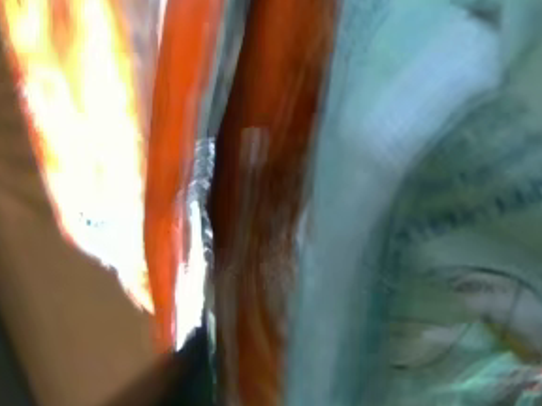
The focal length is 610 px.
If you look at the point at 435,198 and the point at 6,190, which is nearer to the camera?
the point at 435,198

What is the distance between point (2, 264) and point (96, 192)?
23.5 centimetres

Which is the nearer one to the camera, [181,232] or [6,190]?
[181,232]

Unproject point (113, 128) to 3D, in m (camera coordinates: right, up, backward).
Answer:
(-0.028, 0.014, -0.117)

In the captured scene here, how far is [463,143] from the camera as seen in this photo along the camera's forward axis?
0.059 m

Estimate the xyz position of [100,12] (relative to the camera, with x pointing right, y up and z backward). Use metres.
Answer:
(-0.028, 0.032, -0.105)

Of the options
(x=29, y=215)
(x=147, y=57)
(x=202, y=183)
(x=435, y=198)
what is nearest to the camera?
(x=435, y=198)

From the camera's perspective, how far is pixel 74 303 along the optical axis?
0.276 m

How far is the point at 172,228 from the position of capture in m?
0.090

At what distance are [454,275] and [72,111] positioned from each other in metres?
0.088

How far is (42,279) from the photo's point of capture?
0.300 metres

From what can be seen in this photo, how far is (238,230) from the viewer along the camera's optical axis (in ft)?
0.269

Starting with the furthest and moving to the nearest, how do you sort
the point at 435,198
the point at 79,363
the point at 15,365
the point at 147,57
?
the point at 15,365, the point at 79,363, the point at 147,57, the point at 435,198

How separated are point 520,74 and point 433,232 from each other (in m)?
0.019

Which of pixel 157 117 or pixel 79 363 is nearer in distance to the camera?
pixel 157 117

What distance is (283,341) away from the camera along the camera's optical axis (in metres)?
0.080

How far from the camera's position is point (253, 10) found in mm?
77

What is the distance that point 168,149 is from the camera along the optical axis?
8.7 cm

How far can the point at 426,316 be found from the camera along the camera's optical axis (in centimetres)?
6.8

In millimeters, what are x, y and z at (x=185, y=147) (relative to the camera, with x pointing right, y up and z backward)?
(-11, 8, -84)

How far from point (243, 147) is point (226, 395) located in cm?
3.4

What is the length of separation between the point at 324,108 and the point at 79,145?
73 millimetres
